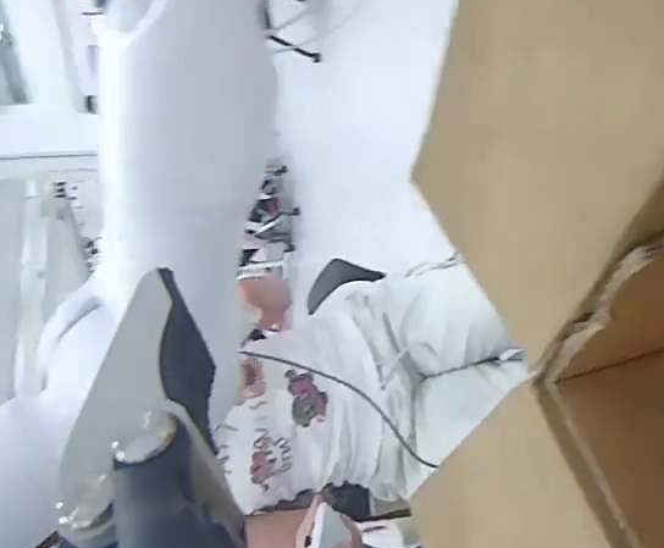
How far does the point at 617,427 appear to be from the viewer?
0.218 m

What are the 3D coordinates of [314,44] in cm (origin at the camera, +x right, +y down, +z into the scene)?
(-12.9, -126.7, 326.2)

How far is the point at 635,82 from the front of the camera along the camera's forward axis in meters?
0.152

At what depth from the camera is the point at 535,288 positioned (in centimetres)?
21.9

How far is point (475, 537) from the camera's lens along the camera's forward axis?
0.271 meters

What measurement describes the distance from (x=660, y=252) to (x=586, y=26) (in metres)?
0.077

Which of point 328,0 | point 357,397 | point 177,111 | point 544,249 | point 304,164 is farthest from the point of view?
point 304,164

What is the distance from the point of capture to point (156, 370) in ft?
0.347

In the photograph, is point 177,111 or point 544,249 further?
point 177,111

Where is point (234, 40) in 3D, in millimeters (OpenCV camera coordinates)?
(-47, -109, 284)

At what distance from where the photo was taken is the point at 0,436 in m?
0.400

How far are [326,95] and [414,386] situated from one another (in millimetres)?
2486

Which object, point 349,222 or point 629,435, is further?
point 349,222

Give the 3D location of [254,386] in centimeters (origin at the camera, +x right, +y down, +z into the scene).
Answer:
(-12.4, 17.6, 98.9)

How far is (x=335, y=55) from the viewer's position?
295.2 centimetres

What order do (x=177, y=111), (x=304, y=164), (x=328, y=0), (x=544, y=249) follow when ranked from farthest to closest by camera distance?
(x=304, y=164), (x=328, y=0), (x=177, y=111), (x=544, y=249)

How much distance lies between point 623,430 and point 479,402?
659 millimetres

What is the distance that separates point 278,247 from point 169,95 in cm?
401.2

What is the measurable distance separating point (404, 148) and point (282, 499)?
5.119 feet

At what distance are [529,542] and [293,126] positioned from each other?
3864 millimetres

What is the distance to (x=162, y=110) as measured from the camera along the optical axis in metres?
0.298

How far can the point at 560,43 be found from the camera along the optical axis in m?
0.177

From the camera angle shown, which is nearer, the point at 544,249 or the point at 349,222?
the point at 544,249
